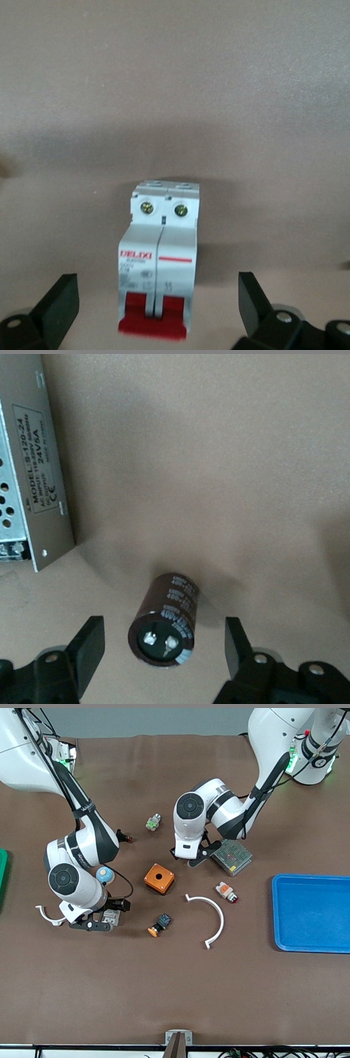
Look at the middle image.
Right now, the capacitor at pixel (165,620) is 5.1 cm from the gripper tips.
